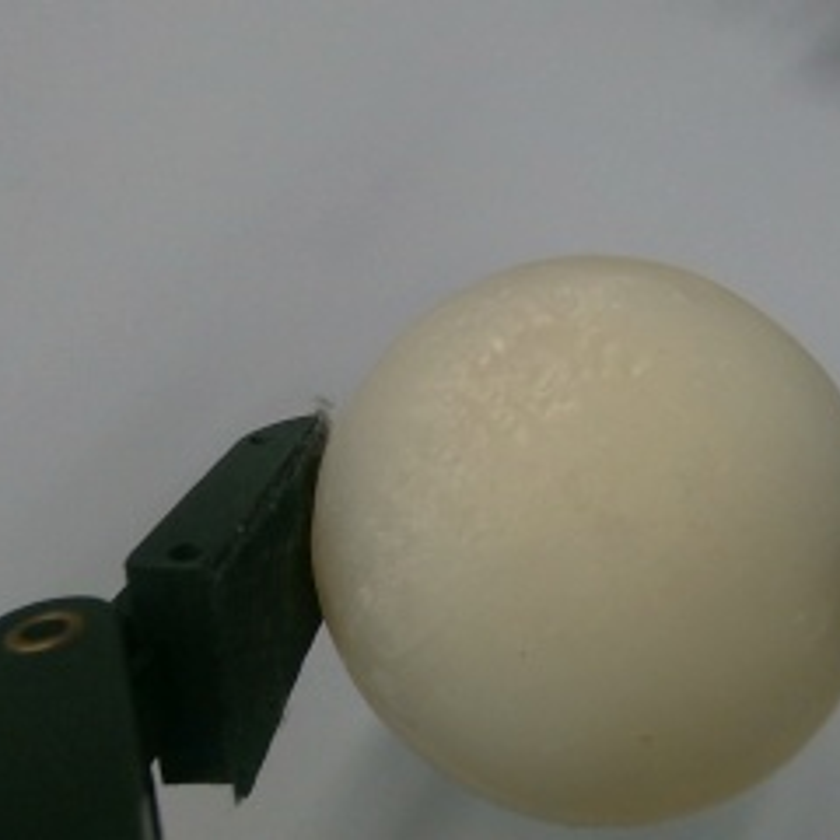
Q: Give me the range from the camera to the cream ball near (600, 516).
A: 7.4 cm
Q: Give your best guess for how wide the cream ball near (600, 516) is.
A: 6.1 cm
